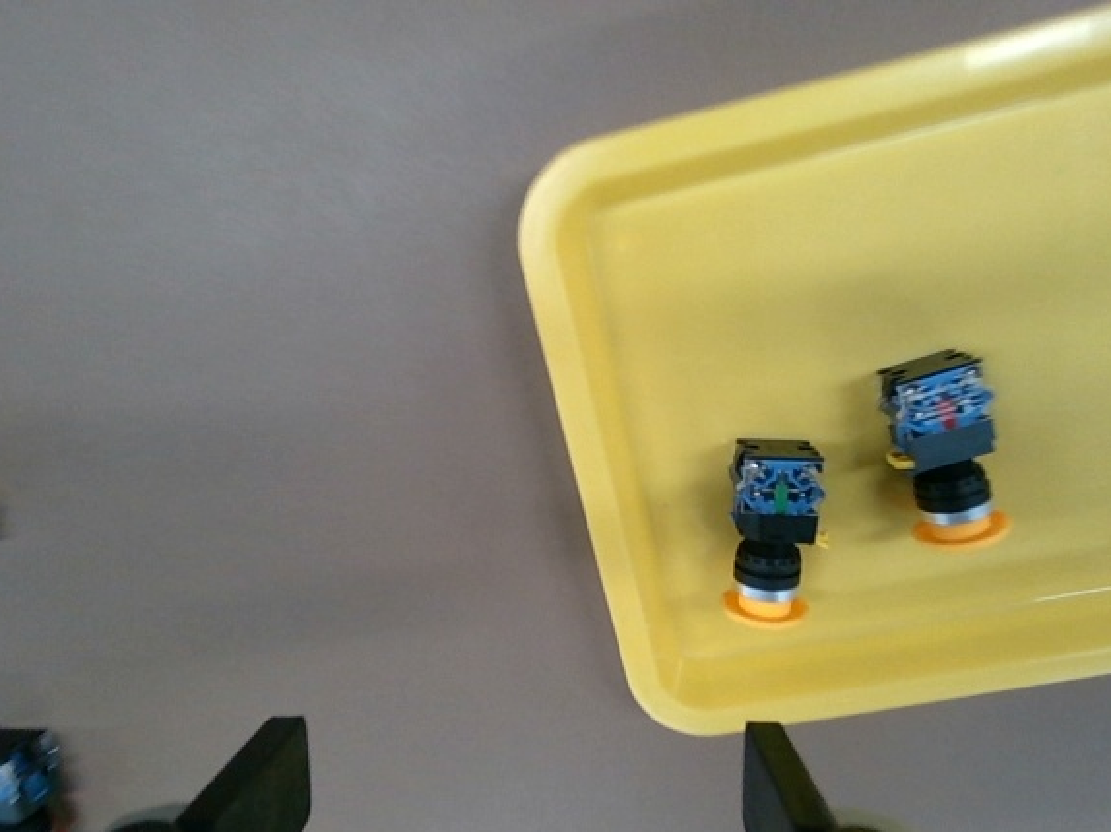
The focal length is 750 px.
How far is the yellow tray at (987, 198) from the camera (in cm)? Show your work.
Actual span ≈ 26.3 cm
Opposite edges: (851, 75), (949, 696)
Apparent span = √((949 − 851)² + (696 − 75)²) = 629 px
Depth = focal length × actual span / apparent span = 750 × 26.3 / 629 = 31.4 cm
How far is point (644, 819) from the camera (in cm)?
40.9
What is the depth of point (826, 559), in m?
0.350
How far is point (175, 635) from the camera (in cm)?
38.7
